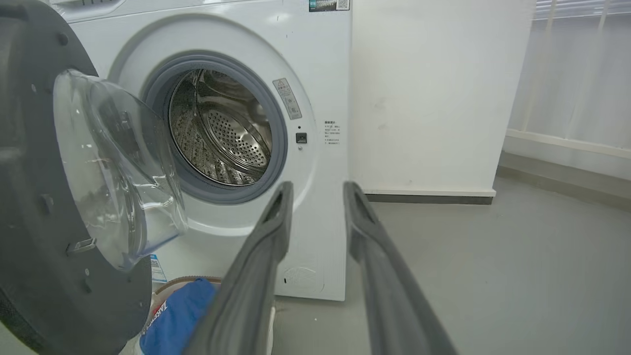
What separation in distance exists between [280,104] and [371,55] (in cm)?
63.1

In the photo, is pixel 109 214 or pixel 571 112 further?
pixel 571 112

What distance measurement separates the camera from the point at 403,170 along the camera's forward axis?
3.623 feet

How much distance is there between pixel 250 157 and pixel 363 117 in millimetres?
502

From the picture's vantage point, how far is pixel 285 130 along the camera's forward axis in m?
0.51

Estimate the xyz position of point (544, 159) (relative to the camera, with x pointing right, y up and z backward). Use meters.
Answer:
(1.320, 0.083, -1.342)

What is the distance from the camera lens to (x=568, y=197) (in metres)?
1.13

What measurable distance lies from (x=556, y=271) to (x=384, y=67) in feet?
3.00

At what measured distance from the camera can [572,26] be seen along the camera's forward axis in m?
1.08

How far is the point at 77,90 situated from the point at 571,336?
106.7cm

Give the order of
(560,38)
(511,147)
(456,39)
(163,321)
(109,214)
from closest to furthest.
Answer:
(109,214) → (163,321) → (456,39) → (560,38) → (511,147)

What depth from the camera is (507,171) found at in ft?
4.40

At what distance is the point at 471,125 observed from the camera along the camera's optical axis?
990mm

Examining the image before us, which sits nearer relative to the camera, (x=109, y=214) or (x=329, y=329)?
(x=109, y=214)

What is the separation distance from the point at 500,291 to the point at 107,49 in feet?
3.78

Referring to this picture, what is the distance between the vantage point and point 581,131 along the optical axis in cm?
121.0

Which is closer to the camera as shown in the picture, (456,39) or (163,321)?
(163,321)

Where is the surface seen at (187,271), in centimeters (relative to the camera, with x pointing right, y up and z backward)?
(-36.3, -28.1, -69.2)

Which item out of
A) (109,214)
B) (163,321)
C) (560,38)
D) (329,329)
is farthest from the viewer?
(560,38)

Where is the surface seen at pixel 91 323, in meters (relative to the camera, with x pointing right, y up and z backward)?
(-0.201, -0.136, -0.209)

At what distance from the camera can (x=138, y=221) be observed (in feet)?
0.96

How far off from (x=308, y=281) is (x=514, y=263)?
0.70 metres

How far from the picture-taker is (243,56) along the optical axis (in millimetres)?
455
